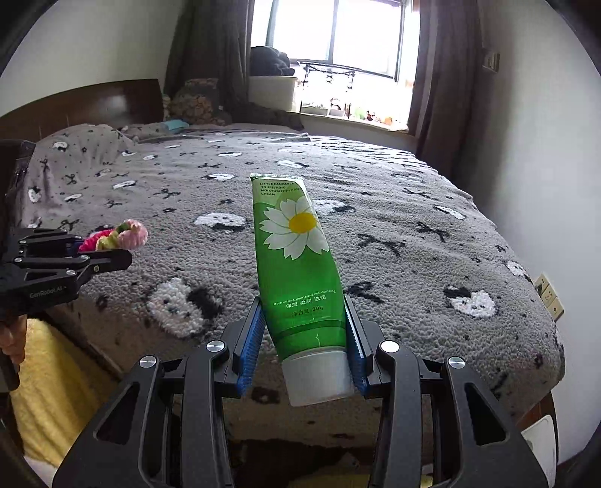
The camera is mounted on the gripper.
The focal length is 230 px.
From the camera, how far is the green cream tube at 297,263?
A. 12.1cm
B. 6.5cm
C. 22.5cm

A.

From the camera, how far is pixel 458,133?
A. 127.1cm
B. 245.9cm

A.

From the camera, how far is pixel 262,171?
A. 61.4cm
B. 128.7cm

A.

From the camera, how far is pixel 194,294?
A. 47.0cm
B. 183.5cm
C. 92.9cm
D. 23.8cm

D.

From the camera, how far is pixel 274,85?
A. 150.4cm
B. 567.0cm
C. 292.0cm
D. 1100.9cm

A.

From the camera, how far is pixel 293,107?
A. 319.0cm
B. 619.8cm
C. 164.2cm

C.

